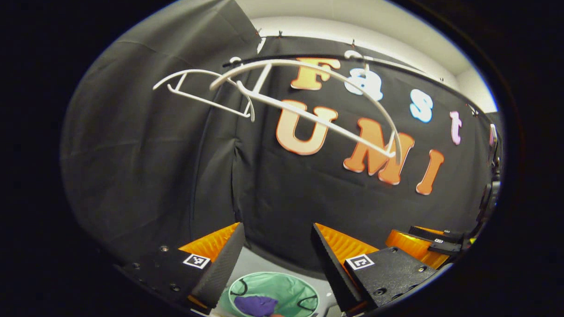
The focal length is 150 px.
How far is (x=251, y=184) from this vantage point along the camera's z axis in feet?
3.285

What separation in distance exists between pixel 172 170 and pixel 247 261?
903mm

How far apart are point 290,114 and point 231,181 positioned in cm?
64.4

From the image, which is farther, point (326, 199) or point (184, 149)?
point (326, 199)

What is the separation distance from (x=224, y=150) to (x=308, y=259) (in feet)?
3.467

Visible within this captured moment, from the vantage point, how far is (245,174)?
3.302 ft

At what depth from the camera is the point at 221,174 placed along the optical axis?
897mm

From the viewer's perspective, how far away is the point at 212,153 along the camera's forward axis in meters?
0.808

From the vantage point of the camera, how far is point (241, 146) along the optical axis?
96.1 cm

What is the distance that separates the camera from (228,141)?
0.915 m

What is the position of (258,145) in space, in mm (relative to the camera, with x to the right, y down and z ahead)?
(-150, -97, 944)

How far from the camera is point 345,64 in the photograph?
0.650 meters

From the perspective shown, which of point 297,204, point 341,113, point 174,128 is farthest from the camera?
point 297,204

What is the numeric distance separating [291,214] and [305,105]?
0.730 metres

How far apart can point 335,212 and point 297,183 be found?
301mm

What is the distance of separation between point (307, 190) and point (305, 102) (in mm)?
563

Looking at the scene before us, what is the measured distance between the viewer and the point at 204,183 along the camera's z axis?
774 millimetres

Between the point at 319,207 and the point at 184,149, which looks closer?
the point at 184,149

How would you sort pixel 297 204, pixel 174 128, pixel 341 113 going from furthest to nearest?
pixel 297 204, pixel 341 113, pixel 174 128

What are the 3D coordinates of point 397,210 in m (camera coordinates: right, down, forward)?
(0.710, 0.362, 0.655)

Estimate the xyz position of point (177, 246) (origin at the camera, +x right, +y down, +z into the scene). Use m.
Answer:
(-0.623, 0.596, 0.565)

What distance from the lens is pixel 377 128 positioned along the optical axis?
64.3cm

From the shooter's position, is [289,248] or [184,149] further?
[289,248]
